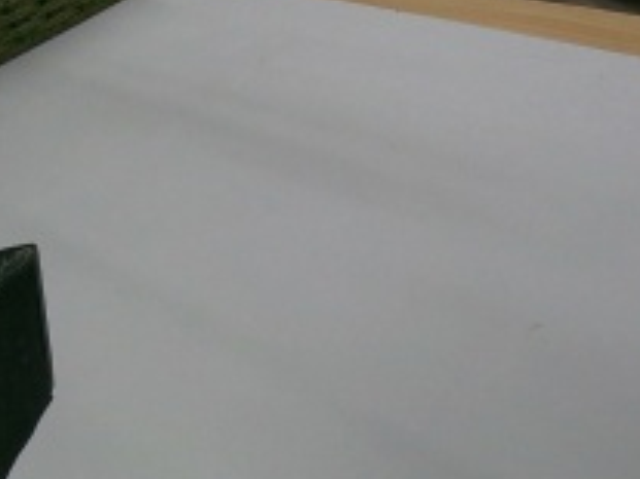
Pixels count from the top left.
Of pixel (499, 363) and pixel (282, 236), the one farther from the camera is pixel (282, 236).
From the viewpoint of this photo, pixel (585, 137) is 34 centimetres away.
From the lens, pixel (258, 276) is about 29 centimetres away.
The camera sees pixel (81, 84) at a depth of 43 centimetres.
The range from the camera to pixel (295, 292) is 28 centimetres.
